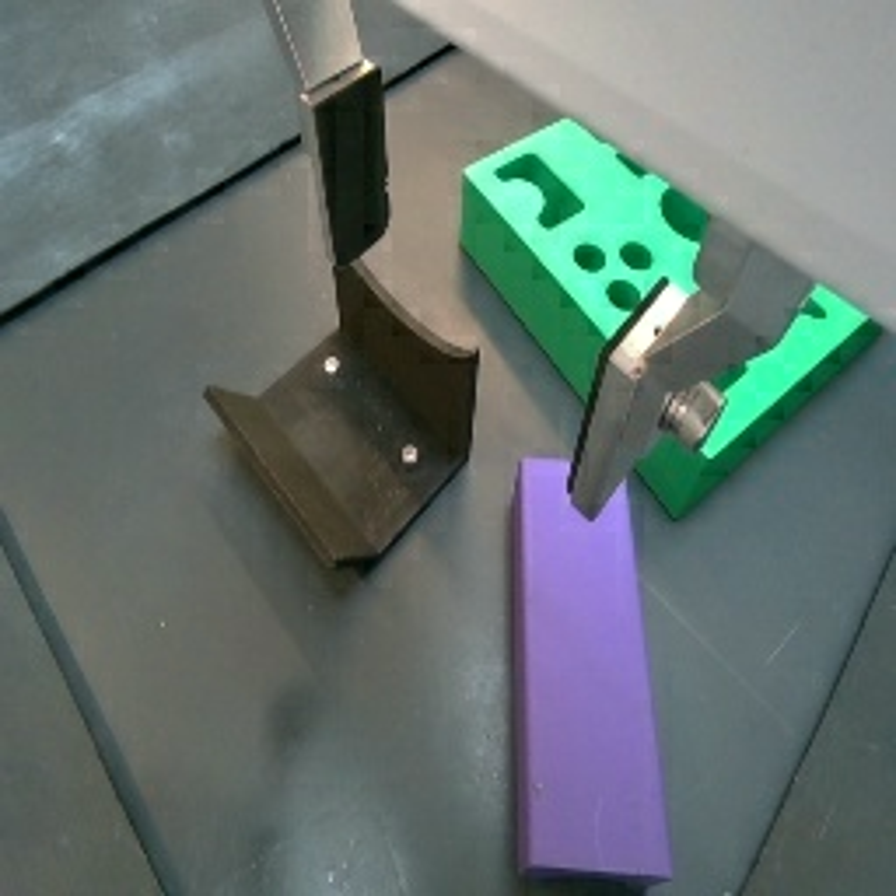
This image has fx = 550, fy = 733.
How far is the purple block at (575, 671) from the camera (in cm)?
25.0
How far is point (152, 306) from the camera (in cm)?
39.8
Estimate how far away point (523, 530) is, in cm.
28.4
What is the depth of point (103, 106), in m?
0.41
